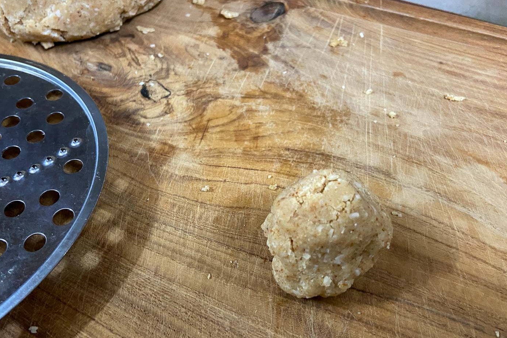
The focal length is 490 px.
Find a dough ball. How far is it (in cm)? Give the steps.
Pixel: (325, 234)
Edge pixels: (281, 287), (362, 187)
Size in pixels = sqrt((362 - 281)^2 + (287 - 187)^2) = 129 px
Real size ≈ 4.3 cm
Distance = focal length * real size / size in pixels = 490 * 4.3 / 129 = 16.3 cm
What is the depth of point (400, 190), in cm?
20.5
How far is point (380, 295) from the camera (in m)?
0.18
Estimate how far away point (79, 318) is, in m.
0.17
